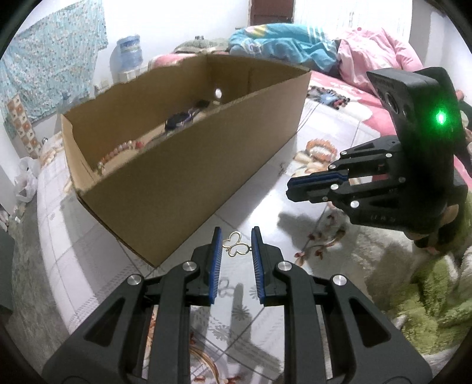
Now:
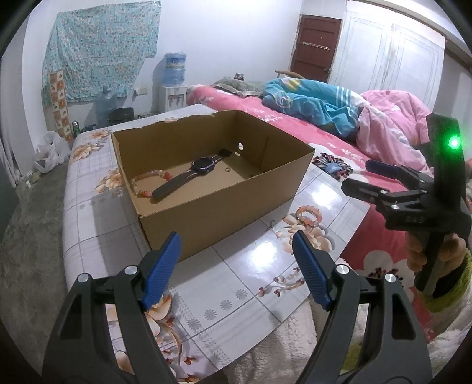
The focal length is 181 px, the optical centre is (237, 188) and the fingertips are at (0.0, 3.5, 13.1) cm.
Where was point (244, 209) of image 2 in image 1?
[243, 149]
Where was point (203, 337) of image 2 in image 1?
[240, 347]
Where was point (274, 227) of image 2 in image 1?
[287, 169]
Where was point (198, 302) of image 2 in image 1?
[220, 299]
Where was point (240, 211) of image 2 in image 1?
[237, 151]
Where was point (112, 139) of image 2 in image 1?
[63, 121]
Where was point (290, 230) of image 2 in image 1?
[307, 170]
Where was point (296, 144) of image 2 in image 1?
[285, 69]
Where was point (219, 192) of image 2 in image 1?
[202, 123]
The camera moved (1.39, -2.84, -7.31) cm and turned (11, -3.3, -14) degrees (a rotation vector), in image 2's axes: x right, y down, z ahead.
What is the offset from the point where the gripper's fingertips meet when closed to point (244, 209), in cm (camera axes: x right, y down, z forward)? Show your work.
In image 1: (243, 149)
Lens distortion: small
Corrected for the turn = (243, 149) rotated by (-11, 3.3, 14) degrees = (258, 188)
Shift in y = 188 − 209 = -21 px
Pixels from centre = 188 − 188 = 0 px
Depth = (focal length × move down − pixels from centre × move ahead) / shift = (181 × (-2.84) − 0 × (-7.31)) / (-21) = (-514.04 − 0) / (-21) = -514.04 / (-21) = 24.5 cm
Right of the camera = (x − centre x) × depth / focal length = (244 − 237) × 24.5 / 181 = 0.9 cm
Down from the camera = (y − centre y) × depth / focal length = (209 − 188) × 24.5 / 181 = 2.8 cm
Offset = (right, down, depth) − fingertips = (0.9, 2.8, 24.5) − (0.0, 3.5, 13.1) = (0.9, -0.7, 11.4) cm
Would the fingertips close on that exact spot? no
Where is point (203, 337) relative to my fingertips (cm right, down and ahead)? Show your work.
In image 1: (240, 347)
Lens distortion: large, but it mostly cancels out here
Corrected for the turn = (240, 347) rotated by (-11, 3.3, 14) degrees = (200, 417)
Shift in y = 417 − 337 = 80 px
Pixels from centre = 417 − 188 = 229 px
Depth = (focal length × move down − pixels from centre × move ahead) / shift = (181 × (-2.84) − 229 × (-7.31)) / 80 = (-514.04 − (-1673.99)) / 80 = 1159.95 / 80 = 14.5 cm
Right of the camera ≈ -3.8 cm
Down from the camera ≈ 16.3 cm
Offset = (right, down, depth) − fingertips = (-3.8, 16.3, 14.5) − (0.0, 3.5, 13.1) = (-3.8, 12.8, 1.4) cm
Would the fingertips close on that exact spot? no
